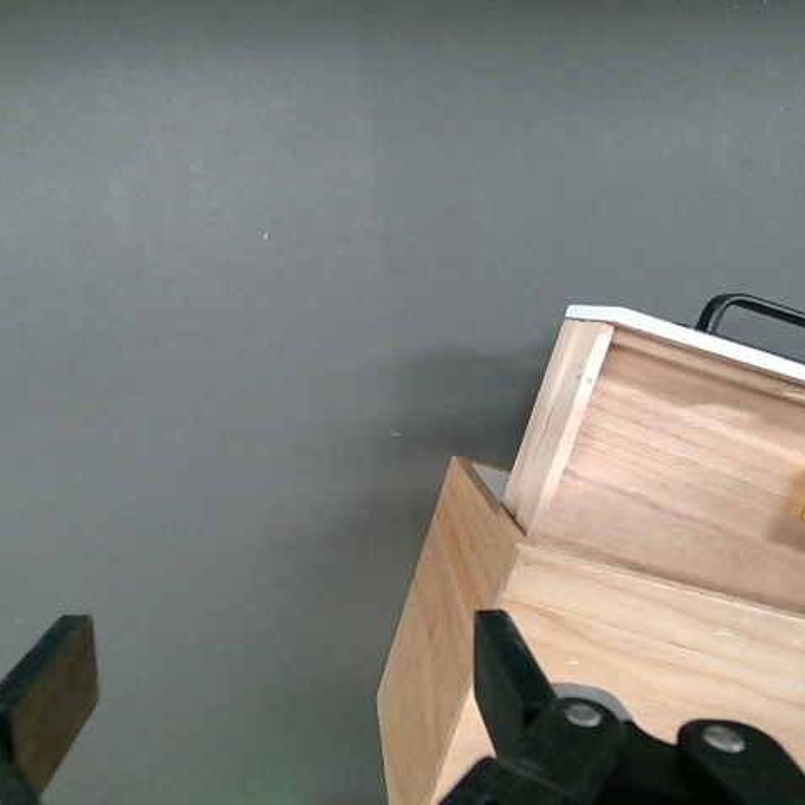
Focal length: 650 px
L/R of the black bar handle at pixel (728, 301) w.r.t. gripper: right
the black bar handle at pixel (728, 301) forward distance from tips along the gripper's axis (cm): 25.7
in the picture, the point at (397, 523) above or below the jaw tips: above
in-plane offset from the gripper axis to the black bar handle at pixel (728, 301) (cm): right: 26.4 / up: 10.9
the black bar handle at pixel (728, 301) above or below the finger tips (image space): above
